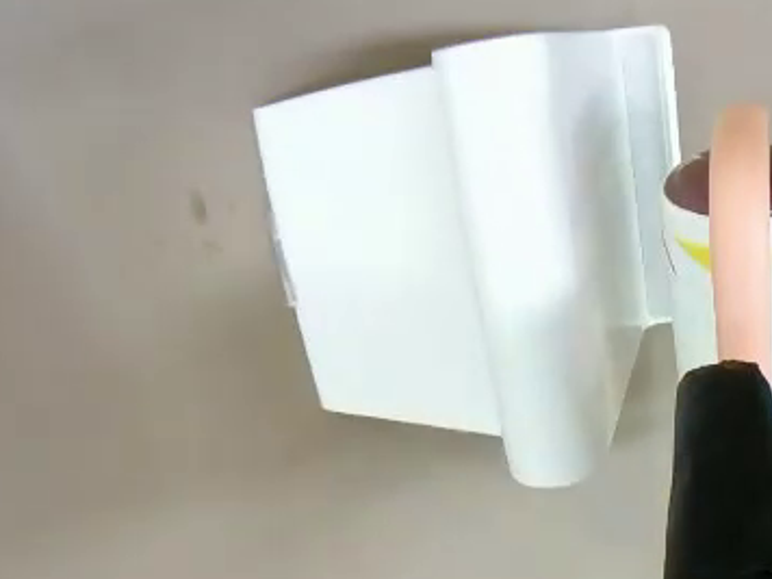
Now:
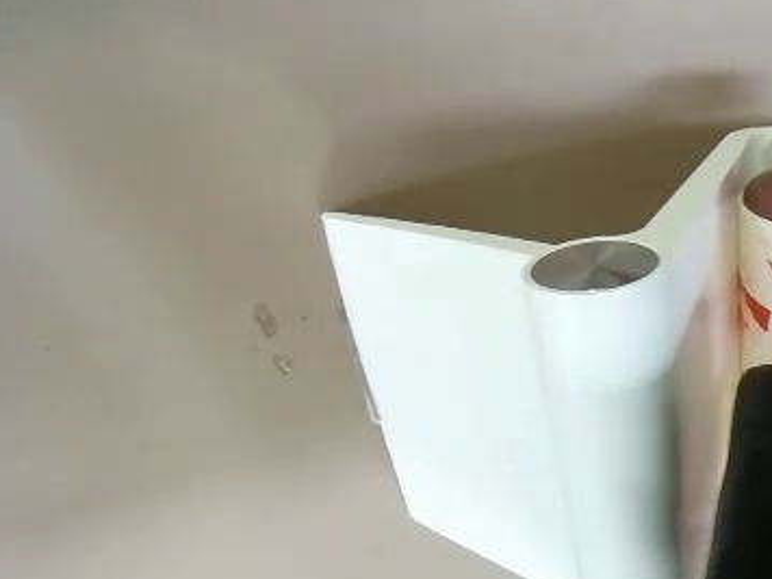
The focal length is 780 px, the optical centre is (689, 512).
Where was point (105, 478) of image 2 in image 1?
[37, 384]
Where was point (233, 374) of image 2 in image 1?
[165, 264]
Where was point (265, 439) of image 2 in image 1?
[191, 333]
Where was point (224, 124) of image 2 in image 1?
[177, 32]
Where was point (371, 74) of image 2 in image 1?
out of view
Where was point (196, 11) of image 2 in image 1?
out of view
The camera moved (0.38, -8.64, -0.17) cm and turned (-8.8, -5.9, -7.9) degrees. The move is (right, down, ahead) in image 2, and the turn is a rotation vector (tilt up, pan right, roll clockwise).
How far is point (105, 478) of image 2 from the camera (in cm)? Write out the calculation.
Match in image 1: (37, 384)
Lens distortion: too large to triangulate
Depth by eye ≈ 19.8 cm
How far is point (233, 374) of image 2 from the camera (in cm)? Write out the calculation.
Match in image 1: (165, 264)
Lens distortion: too large to triangulate
Depth by eye ≈ 19.6 cm
